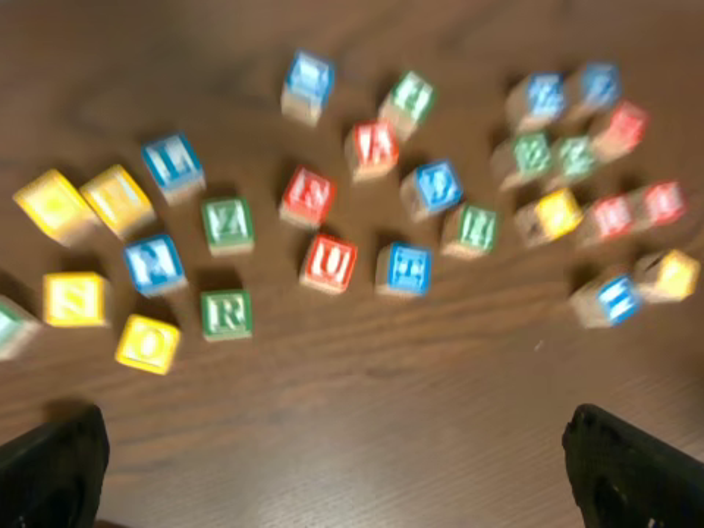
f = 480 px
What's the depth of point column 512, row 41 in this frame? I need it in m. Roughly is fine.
Estimated at 0.44 meters.
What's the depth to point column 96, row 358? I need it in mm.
Around 306 millimeters.
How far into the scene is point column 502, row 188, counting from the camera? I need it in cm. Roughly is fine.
Approximately 41 centimeters.
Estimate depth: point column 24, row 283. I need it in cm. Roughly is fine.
The depth is 30 centimeters.
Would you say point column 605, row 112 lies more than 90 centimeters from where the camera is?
No.
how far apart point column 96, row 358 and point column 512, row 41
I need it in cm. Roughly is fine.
Roughly 43 centimeters in a straight line.
